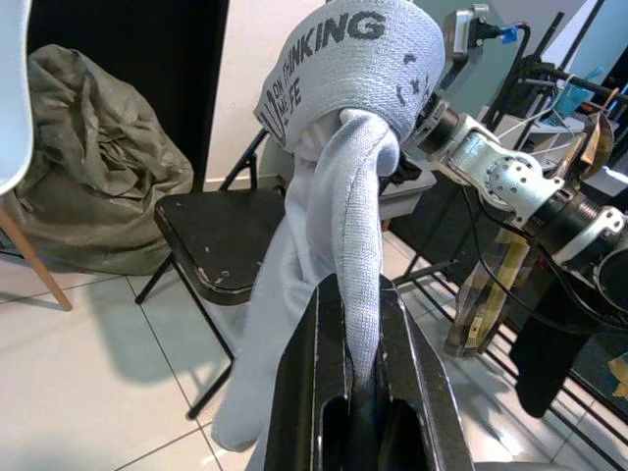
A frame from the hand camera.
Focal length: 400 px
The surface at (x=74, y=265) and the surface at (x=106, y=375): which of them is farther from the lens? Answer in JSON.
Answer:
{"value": "surface at (x=74, y=265)"}
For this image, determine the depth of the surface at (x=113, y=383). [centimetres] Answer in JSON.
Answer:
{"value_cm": 93.8}
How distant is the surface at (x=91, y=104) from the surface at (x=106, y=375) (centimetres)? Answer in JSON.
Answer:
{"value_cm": 68.9}
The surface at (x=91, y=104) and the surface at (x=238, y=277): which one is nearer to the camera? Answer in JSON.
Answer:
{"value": "surface at (x=238, y=277)"}
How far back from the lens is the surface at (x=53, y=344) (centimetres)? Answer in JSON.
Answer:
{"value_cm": 95.6}
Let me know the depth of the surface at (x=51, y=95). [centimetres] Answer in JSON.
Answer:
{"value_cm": 96.5}
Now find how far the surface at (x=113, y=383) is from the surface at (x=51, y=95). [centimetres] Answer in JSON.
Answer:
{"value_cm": 71.8}
